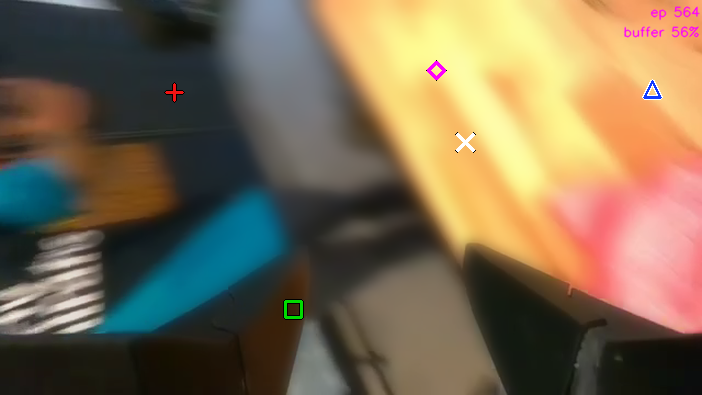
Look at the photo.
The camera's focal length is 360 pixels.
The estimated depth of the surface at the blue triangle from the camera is 26.5 cm.
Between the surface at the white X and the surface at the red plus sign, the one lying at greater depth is the surface at the red plus sign.
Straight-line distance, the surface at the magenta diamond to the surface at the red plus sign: 229.8 cm.
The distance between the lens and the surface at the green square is 8.5 cm.
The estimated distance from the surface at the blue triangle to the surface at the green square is 31.6 cm.
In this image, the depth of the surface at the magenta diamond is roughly 41.0 cm.
